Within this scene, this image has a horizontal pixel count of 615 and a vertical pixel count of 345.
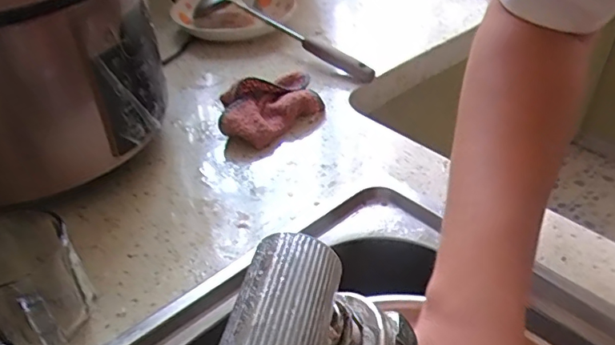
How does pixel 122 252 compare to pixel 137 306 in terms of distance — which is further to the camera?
pixel 122 252

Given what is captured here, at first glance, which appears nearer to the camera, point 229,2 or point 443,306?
point 443,306

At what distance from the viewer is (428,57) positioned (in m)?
0.733

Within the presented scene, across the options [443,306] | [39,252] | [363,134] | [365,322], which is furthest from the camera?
[363,134]

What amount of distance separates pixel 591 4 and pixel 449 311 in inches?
8.72

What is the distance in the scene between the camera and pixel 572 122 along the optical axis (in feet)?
1.192

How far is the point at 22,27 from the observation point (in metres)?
0.384

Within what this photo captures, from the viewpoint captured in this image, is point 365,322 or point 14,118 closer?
point 365,322

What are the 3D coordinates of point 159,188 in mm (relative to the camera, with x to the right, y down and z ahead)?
(-148, 16, 511)

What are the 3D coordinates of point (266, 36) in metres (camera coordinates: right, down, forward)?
(-0.063, -0.208, 0.778)

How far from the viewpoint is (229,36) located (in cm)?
75.4

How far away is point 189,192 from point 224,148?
0.263 feet

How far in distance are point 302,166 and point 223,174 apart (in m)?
0.082

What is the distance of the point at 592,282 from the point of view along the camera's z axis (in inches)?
15.84

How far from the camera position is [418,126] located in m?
0.761

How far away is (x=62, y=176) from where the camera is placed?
1.946 feet

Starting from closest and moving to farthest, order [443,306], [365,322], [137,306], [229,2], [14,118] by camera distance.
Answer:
[365,322]
[443,306]
[137,306]
[14,118]
[229,2]

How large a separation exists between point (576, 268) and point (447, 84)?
16.21 inches

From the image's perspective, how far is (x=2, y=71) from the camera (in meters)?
0.428

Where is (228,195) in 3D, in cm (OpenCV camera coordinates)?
(-7.8, 2.3, 50.3)

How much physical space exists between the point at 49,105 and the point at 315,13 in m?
0.472

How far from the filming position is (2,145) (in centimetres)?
51.4

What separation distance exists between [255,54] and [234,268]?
1.365 feet
